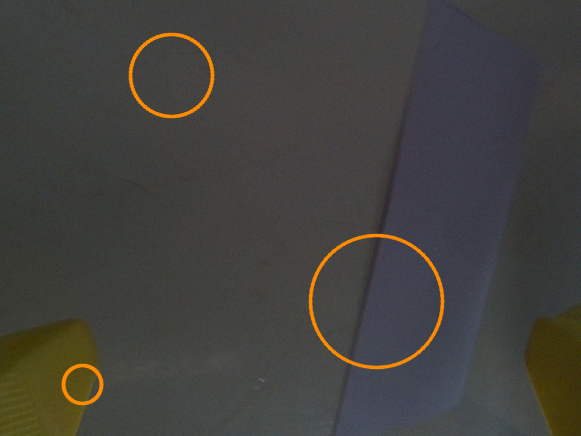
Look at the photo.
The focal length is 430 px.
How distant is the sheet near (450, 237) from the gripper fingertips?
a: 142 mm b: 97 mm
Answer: a
